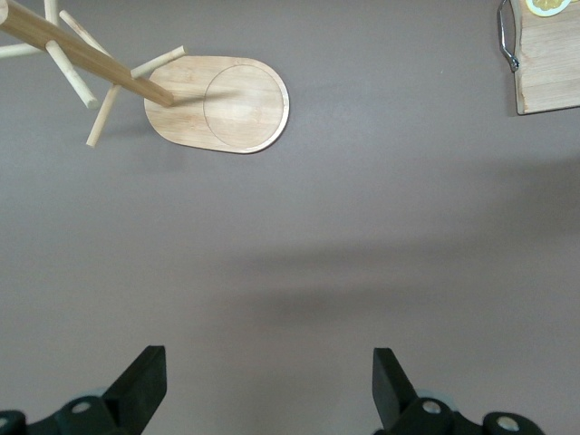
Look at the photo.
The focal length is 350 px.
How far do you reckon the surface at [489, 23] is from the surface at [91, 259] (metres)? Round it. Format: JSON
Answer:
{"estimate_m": 0.70}
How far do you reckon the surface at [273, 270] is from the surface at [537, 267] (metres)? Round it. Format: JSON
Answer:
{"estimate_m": 0.40}
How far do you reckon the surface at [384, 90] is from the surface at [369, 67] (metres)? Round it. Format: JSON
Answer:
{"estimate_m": 0.04}
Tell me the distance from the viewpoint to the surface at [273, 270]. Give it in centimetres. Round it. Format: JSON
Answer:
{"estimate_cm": 55}
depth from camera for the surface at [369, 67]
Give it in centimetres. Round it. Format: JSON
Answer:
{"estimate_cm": 51}
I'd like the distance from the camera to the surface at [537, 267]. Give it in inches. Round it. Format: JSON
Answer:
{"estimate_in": 21}
